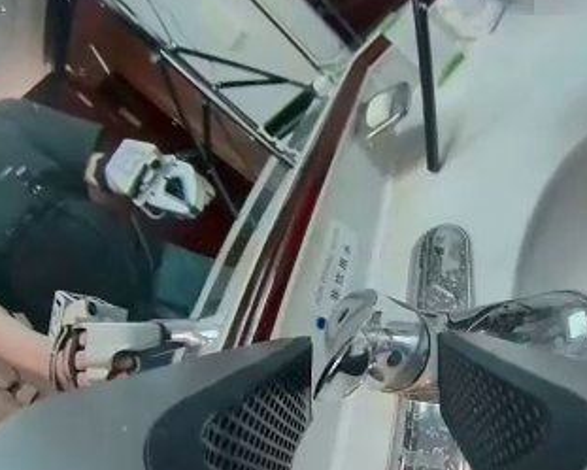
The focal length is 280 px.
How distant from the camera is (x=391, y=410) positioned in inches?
8.37

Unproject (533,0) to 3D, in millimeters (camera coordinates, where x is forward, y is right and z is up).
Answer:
(302, 432, 452)

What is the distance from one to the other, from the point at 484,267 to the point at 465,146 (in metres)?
0.170

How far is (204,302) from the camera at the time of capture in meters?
0.741

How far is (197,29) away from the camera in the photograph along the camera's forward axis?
74.0 centimetres

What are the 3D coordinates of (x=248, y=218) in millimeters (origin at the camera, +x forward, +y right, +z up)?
(815, -126, 46)

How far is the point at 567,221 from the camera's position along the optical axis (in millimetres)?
163

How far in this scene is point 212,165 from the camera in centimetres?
76.5

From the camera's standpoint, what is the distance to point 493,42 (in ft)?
1.125

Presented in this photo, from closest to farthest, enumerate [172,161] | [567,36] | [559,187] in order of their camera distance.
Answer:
[559,187], [567,36], [172,161]

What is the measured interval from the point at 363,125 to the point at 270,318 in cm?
25.9

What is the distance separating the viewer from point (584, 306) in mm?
72

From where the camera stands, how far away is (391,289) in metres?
0.280

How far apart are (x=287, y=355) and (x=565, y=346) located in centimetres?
10.5

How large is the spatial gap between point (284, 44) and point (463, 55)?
521 mm

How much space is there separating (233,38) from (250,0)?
122 mm

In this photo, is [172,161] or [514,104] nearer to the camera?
[514,104]

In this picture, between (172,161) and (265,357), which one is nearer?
(265,357)

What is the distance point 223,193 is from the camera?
0.849m

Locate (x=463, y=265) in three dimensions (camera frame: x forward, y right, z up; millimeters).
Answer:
(221, 146, -31)

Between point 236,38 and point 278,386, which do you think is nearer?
point 278,386

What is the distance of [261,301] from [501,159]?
27.5cm

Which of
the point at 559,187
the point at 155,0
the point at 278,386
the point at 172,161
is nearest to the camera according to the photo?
the point at 278,386
